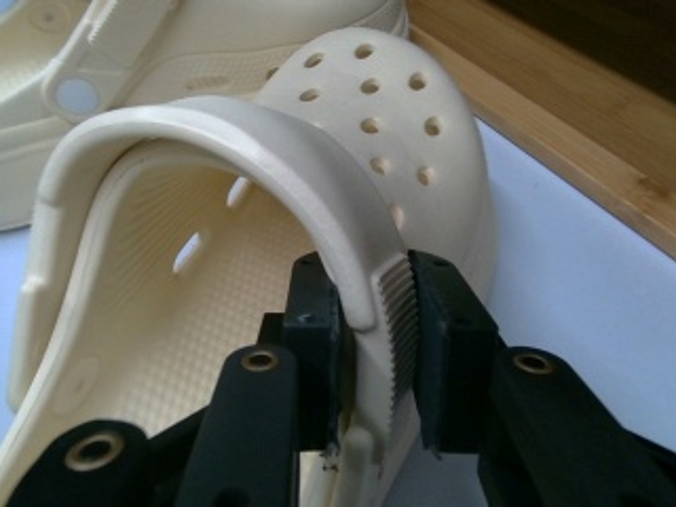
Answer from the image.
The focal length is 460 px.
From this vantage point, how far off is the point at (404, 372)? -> roughly 8.4 cm
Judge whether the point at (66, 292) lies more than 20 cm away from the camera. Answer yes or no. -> no
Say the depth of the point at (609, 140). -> roughly 22.1 cm
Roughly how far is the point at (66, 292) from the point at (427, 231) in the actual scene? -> roughly 9.6 cm
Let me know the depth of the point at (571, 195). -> roughly 20.9 cm
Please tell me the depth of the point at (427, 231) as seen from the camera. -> roughly 12.7 cm
